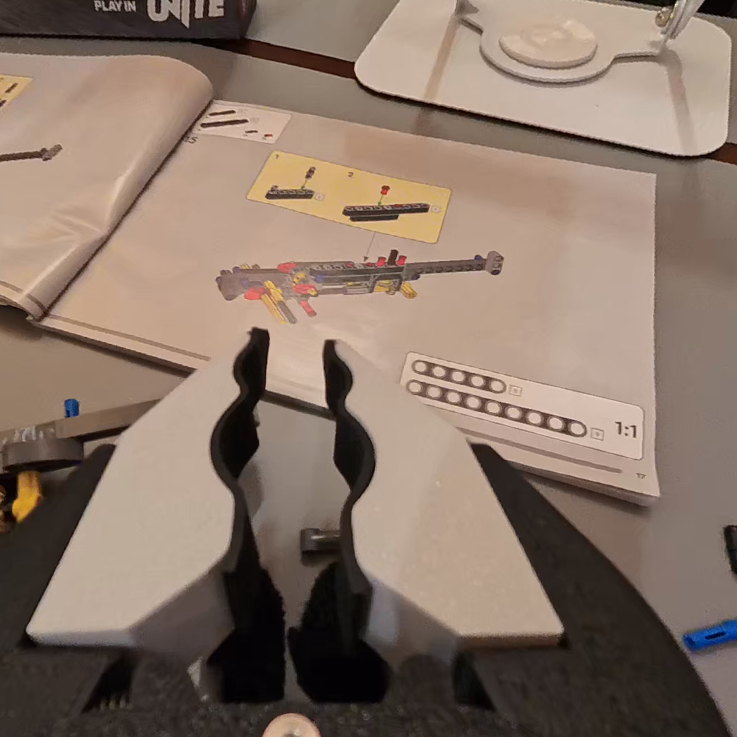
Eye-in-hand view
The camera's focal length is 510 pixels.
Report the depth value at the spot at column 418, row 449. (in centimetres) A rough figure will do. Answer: Roughly 9 centimetres
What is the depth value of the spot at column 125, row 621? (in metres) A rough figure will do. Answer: Roughly 0.06 metres
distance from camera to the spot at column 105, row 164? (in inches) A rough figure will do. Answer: Roughly 11 inches
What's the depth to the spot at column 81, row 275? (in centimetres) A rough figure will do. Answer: Roughly 24 centimetres
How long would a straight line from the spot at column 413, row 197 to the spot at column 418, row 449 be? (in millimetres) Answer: Roughly 219 millimetres
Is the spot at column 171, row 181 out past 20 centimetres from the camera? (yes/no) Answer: Yes
